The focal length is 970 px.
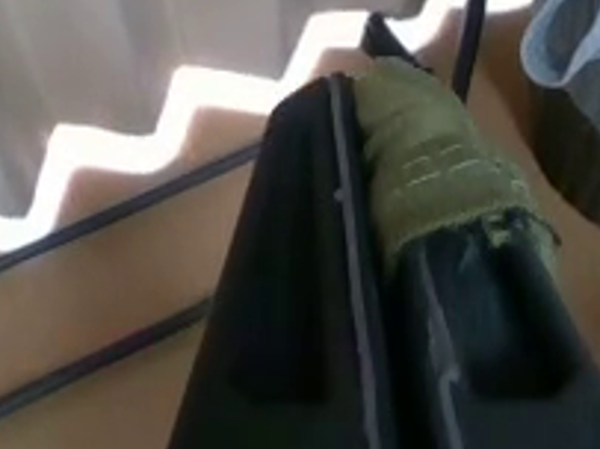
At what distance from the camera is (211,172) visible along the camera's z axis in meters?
1.155

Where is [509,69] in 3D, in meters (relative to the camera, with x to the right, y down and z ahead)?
(0.264, -0.200, 1.224)

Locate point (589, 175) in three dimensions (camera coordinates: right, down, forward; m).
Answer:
(0.316, -0.056, 1.069)

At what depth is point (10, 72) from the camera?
3.232 ft

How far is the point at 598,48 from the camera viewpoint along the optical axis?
0.790 meters

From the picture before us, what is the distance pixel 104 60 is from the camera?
3.352 ft

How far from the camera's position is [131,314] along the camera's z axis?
107.0 centimetres

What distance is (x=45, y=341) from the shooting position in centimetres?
105.4

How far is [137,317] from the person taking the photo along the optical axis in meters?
1.067

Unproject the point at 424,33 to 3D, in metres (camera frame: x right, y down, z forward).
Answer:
(0.161, -0.254, 1.263)

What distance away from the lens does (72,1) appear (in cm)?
94.0

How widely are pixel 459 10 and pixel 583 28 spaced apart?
0.507 metres

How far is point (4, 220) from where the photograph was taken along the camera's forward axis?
1.084 metres
